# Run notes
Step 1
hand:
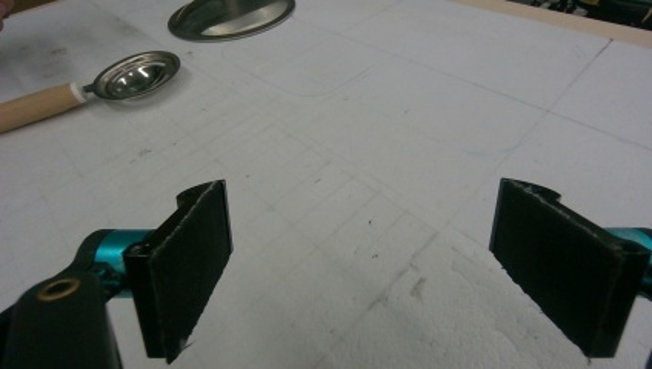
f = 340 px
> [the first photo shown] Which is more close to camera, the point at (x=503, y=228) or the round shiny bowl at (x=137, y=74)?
The point at (x=503, y=228)
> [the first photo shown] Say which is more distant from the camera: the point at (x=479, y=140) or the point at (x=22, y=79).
The point at (x=22, y=79)
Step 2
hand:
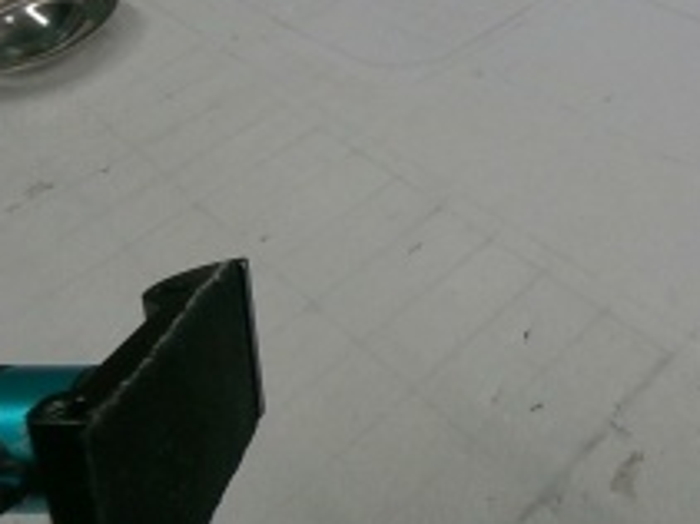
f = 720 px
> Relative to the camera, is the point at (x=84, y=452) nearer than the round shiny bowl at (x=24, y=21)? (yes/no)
Yes
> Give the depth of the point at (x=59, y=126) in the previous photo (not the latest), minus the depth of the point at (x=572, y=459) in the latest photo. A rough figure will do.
11 cm
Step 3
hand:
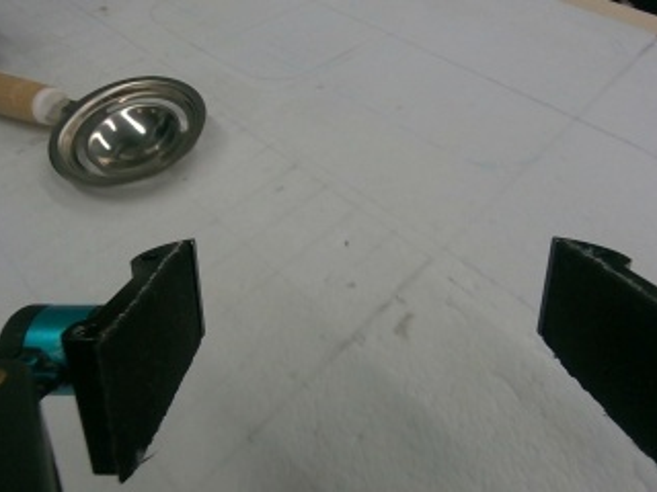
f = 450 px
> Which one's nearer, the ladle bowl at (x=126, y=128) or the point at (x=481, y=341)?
The point at (x=481, y=341)
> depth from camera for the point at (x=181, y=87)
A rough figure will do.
Roughly 23 cm
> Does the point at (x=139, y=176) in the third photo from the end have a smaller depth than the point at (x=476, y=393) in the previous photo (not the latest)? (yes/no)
No
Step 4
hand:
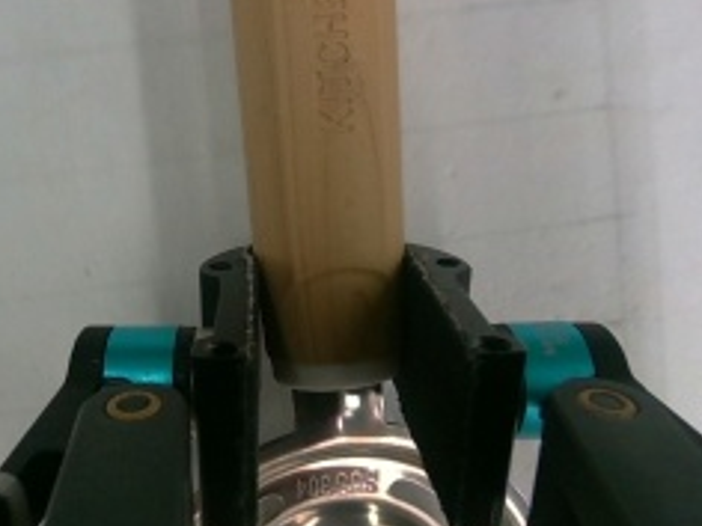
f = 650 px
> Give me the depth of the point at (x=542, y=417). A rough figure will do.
Roughly 7 cm
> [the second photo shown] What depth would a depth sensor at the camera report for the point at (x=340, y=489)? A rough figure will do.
Roughly 16 cm
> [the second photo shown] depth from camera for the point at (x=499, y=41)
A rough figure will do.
Roughly 26 cm
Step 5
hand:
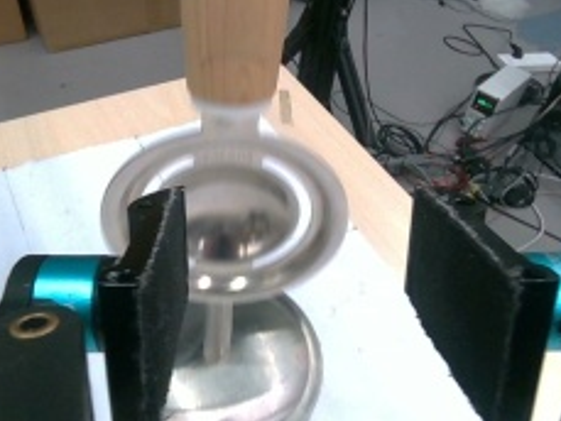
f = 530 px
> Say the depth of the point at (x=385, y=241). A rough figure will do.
Roughly 49 cm
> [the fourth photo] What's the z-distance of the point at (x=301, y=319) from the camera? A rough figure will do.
Roughly 9 cm
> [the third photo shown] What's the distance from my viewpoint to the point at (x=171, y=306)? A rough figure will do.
Roughly 9 cm
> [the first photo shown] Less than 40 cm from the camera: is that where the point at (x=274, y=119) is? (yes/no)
Yes
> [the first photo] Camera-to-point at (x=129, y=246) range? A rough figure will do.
Roughly 7 cm
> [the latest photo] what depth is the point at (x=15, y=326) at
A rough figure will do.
Roughly 7 cm
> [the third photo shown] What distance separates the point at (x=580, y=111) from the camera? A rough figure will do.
Roughly 25 cm
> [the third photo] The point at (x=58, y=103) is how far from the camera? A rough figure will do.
Roughly 22 cm
